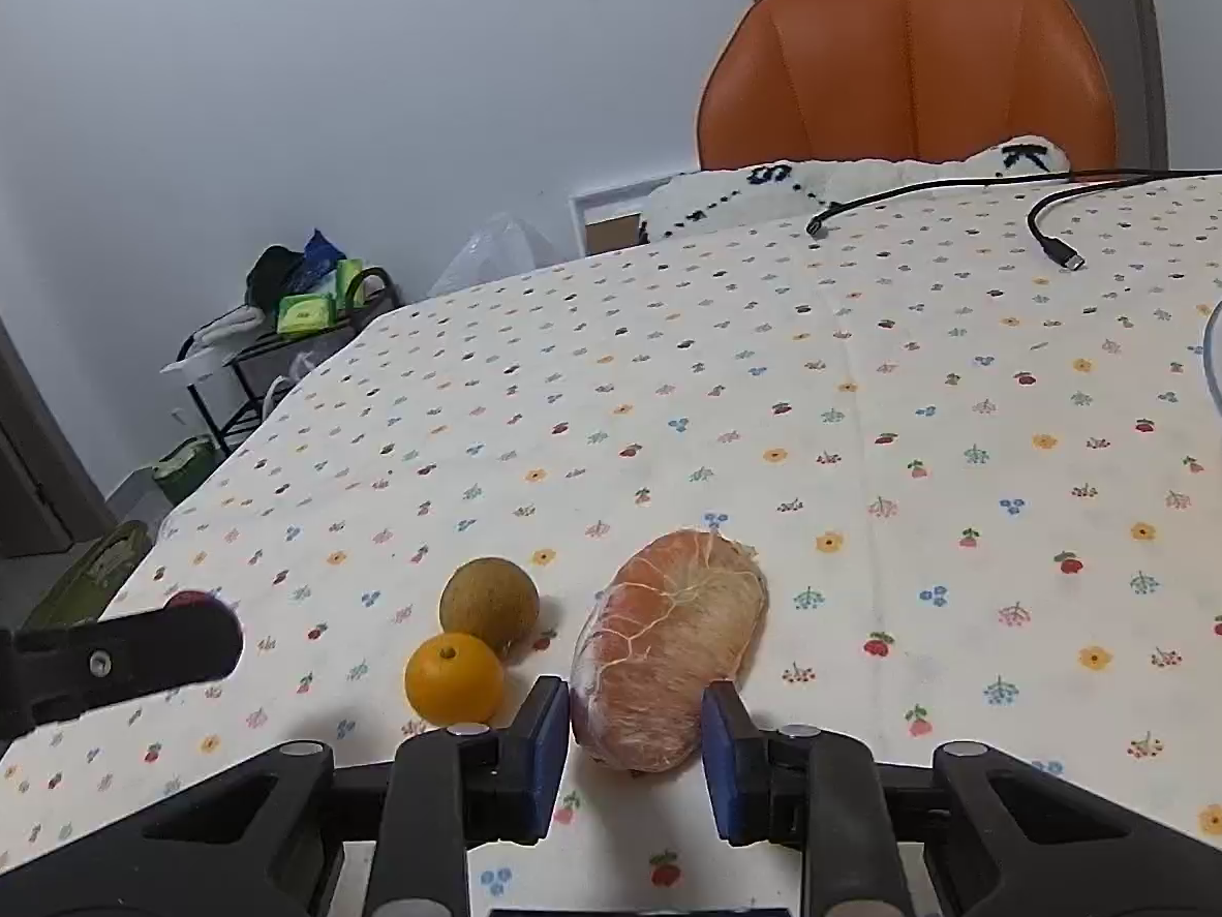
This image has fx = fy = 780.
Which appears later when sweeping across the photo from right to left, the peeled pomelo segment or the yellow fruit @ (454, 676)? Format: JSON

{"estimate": "the yellow fruit"}

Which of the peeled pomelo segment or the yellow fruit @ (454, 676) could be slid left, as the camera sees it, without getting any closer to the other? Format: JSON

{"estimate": "the yellow fruit"}

